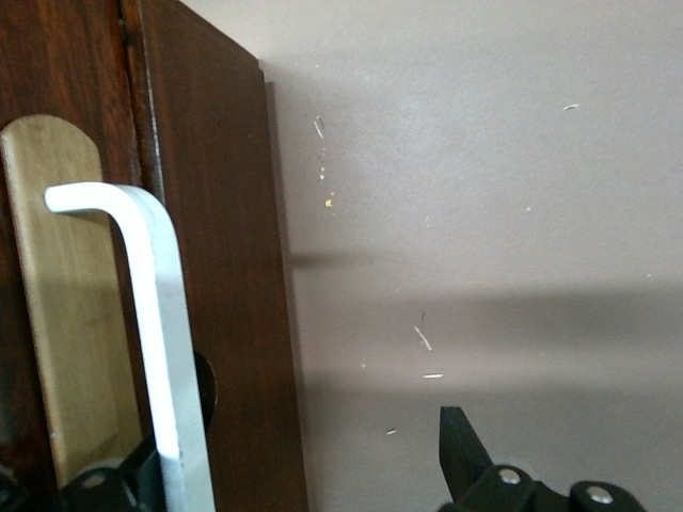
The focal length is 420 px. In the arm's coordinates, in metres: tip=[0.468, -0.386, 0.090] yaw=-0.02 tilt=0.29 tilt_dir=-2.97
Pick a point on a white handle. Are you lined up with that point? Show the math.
White handle: at (143, 221)
Where the gripper would land: (373, 337)
Gap right in the image ≈ -0.031 m
Gap up in the image ≈ 0.080 m
Image right, in the arm's axes = (cos(yaw), sin(yaw)) = (cos(-0.02), sin(-0.02)) = (1.000, -0.020)
Image up, in the arm's axes = (-sin(yaw), cos(yaw)) = (0.020, 1.000)
Move = gap right × image right + gap up × image up = -0.031 × (1.000, -0.020) + 0.080 × (0.020, 1.000) = (-0.029, 0.081) m
Goal = tip + move = (0.468, -0.386) + (-0.029, 0.081) = (0.439, -0.305) m
Distance to move = √((-0.029)² + 0.081²) = 0.086 m
Lined up (within 0.02 m)? 0.086 ≥ 0.02, so no
